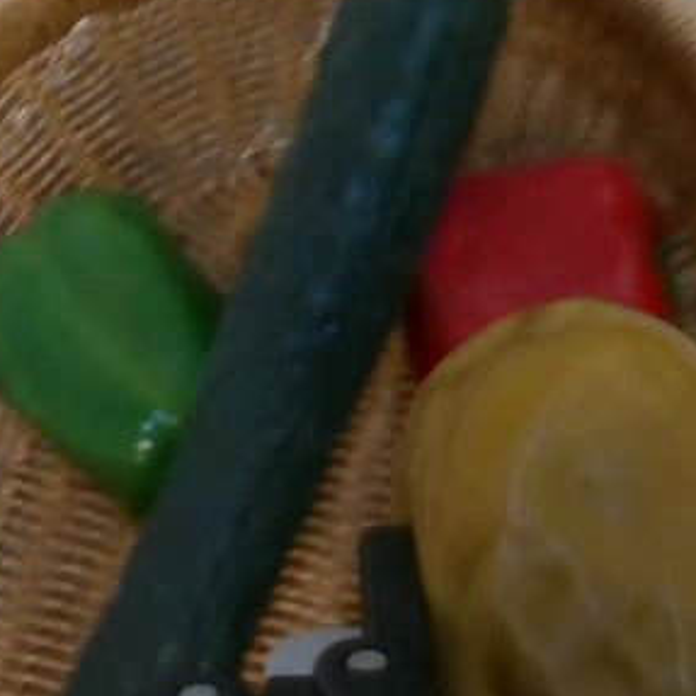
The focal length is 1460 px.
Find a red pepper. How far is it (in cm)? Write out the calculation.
Position in the image: (532, 236)
Edge pixels: (419, 282), (653, 224)
Apparent size = √((653 - 419)² + (282 - 224)²) = 241 px
True size ≈ 5.7 cm
Depth = focal length · true size / apparent size = 1460 · 5.7 / 241 = 34.5 cm
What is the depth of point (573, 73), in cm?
40.8
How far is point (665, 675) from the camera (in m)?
0.15
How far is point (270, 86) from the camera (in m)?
0.46
